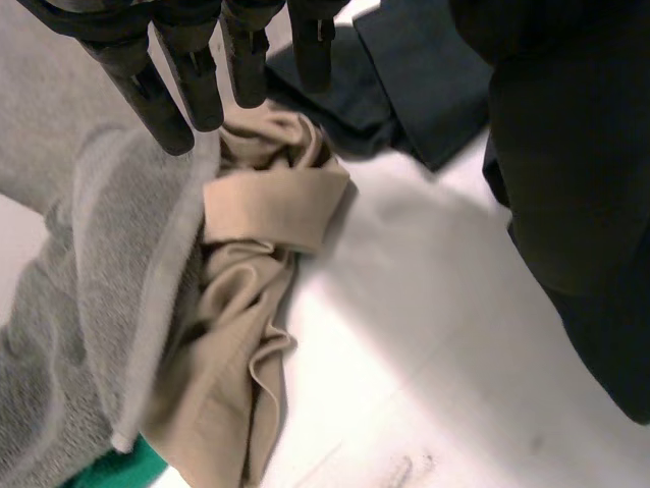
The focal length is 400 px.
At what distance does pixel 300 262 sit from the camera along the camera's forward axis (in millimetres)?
264

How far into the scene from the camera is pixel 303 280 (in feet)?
0.828

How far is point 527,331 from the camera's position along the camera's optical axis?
0.155 meters

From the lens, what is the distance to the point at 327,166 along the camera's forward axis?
0.305 meters

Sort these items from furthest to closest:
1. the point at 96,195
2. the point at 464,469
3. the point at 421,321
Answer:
the point at 96,195
the point at 421,321
the point at 464,469

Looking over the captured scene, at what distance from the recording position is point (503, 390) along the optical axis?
0.149 metres

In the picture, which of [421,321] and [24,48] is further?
[24,48]

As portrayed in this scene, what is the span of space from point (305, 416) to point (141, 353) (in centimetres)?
8.9

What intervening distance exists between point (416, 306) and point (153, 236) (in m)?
0.153

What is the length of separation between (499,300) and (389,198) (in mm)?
103

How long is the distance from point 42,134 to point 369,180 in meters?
0.524

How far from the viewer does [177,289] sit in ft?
0.708

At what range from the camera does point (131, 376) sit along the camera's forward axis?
20.1cm

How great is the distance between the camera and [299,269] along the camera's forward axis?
0.261 meters

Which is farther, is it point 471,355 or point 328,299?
point 328,299

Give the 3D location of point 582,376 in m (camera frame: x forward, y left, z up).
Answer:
(0.138, -0.090, -0.046)

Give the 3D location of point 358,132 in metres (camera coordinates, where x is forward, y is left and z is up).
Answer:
(0.292, -0.024, 0.081)

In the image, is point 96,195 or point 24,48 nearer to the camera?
point 96,195

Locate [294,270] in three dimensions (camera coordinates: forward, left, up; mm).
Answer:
(265, 20, -18)

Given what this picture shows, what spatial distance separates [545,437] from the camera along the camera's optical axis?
5.28 inches

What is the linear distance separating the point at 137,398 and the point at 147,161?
151 mm

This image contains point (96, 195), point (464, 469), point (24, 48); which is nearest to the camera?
point (464, 469)

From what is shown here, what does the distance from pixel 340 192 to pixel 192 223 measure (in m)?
0.095
